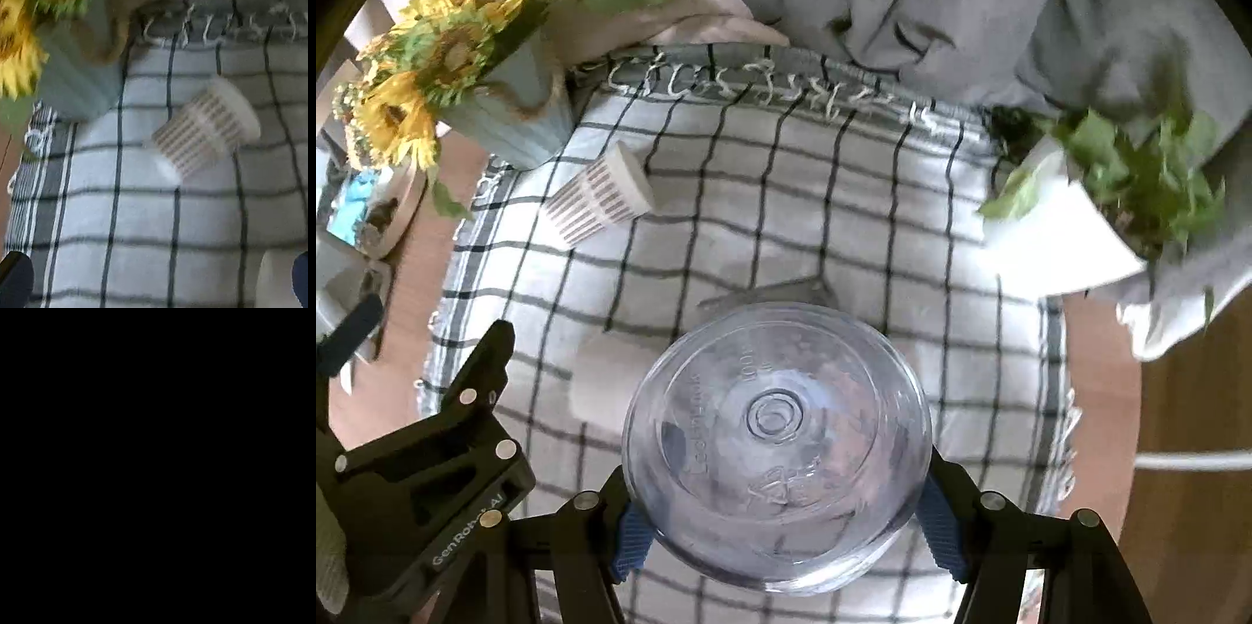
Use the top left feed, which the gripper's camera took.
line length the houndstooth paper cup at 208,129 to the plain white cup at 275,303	15 centimetres.
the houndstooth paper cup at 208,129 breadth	6 centimetres.
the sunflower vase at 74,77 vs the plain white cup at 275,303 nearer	The plain white cup.
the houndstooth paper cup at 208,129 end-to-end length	9 centimetres.
